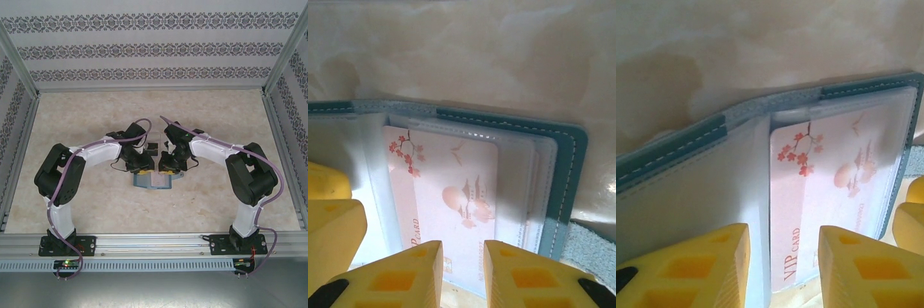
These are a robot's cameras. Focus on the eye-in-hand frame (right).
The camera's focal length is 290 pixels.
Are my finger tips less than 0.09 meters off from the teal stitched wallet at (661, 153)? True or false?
True.

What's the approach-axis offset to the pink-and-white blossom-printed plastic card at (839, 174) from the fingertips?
4 centimeters.

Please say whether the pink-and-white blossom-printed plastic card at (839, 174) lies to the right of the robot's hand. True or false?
True.

